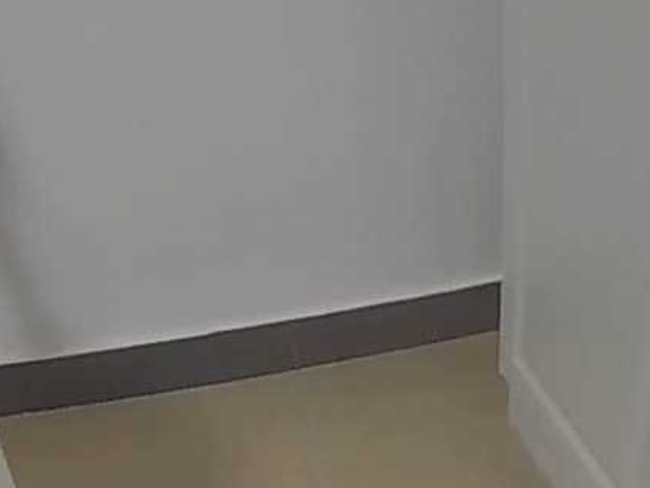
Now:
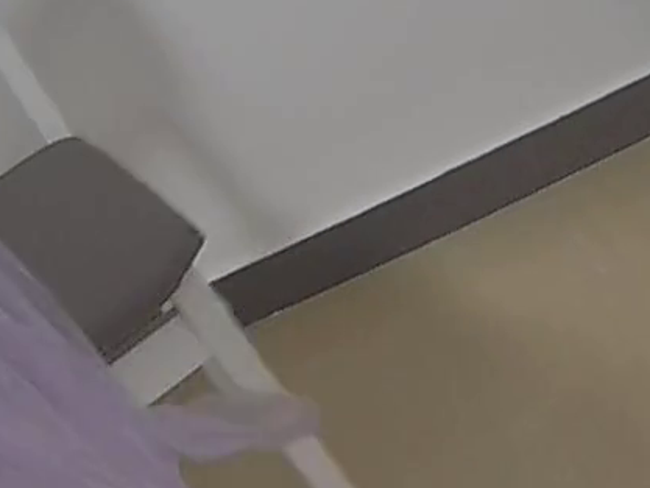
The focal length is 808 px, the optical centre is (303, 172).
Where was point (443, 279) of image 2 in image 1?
[184, 426]
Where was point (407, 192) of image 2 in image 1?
[175, 340]
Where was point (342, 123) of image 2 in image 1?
[135, 265]
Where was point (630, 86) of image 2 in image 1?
[392, 304]
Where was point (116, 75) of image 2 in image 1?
out of view
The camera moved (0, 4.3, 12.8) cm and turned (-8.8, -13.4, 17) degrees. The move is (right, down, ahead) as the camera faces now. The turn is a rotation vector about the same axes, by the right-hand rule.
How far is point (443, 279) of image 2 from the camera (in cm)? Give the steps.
Match in image 1: (184, 426)
Lens distortion: too large to triangulate
Depth ~ 103.4 cm
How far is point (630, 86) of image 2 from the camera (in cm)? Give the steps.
Match in image 1: (392, 304)
Lens distortion: too large to triangulate
Depth ~ 102.7 cm
